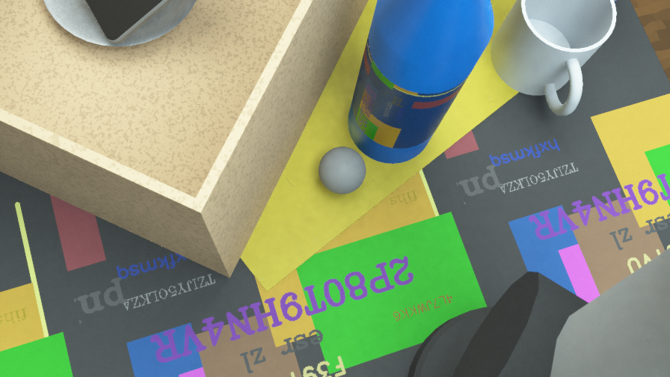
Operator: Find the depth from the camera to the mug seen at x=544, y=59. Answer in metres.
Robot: 0.573
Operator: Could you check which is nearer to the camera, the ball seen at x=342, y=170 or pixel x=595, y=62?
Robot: ball seen at x=342, y=170
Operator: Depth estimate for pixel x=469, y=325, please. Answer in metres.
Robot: 0.539
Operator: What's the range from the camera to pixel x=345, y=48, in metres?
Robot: 0.633
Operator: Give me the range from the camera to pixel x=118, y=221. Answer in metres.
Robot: 0.540
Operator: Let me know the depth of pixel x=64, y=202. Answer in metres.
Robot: 0.577
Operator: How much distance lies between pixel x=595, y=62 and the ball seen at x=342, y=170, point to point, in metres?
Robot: 0.277
